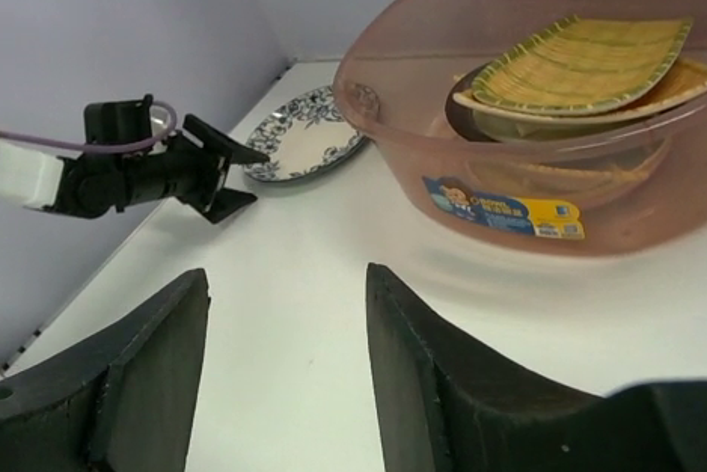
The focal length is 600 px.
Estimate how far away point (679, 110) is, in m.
0.388
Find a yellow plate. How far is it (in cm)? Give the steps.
Location: (581, 67)
Edge pixels: (489, 65), (670, 67)
Span in the image = √((670 - 489)² + (67 - 65)²) = 181 px
Physical span ≈ 16.6 cm
Depth = focal length × physical span / span in the image = 600 × 16.6 / 181 = 55.0 cm
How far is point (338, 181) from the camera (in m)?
0.770
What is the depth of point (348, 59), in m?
0.654
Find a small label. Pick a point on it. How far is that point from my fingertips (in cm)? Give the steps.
Where the fingertips would meet: pixel (286, 277), depth ≈ 14.9 cm
Small label: pixel (534, 217), depth ≈ 49.6 cm
Ahead = object depth - fingertip depth = 49.6 - 14.9 = 34.7 cm
Right of the fingertips ≈ 19.5 cm
Down from the fingertips ≈ -0.5 cm
Distance = √(ahead² + right² + down²) = √(34.7² + 19.5² + (-0.5)²) = 39.8 cm
